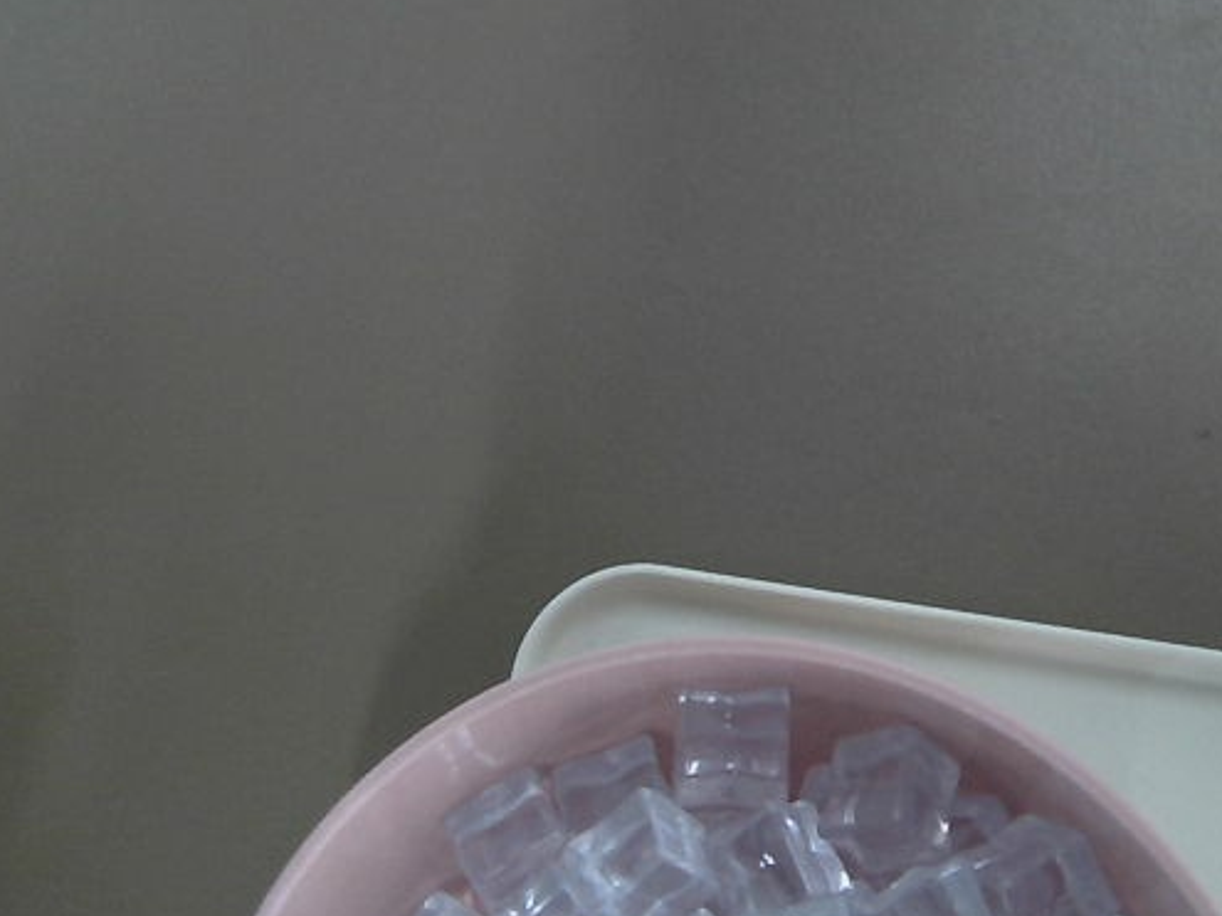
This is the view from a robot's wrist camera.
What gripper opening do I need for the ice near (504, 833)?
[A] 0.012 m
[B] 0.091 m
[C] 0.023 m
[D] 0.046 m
[C]

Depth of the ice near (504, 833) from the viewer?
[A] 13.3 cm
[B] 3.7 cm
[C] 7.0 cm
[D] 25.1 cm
[D]

